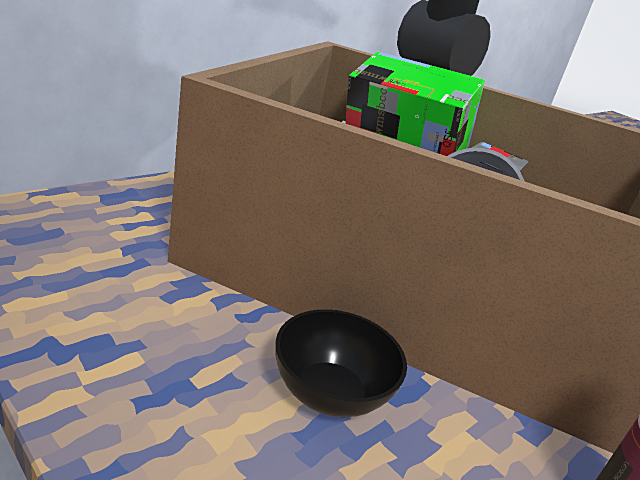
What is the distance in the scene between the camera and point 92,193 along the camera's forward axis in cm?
58.8

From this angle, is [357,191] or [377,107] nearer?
[357,191]

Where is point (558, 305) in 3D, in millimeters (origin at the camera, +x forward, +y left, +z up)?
(380, -163, -45)

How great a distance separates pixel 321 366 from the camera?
0.421 meters

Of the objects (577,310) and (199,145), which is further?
(199,145)

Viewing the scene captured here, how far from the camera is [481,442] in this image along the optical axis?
0.392 m

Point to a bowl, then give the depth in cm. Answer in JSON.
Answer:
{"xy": [339, 362], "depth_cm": 42.7}

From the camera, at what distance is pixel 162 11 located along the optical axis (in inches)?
29.66

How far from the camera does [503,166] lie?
19.65 inches

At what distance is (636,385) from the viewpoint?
38.1 cm

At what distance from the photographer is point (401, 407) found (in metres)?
0.406

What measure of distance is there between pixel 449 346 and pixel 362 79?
27.8cm

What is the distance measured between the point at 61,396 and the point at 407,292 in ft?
0.815

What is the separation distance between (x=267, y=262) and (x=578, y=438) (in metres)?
0.274

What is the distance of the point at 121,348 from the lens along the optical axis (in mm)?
402

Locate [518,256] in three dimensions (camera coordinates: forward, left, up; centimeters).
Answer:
(37.8, -13.5, -1.1)

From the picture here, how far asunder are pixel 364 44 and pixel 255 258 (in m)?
0.704

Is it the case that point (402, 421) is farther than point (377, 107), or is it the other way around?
point (377, 107)
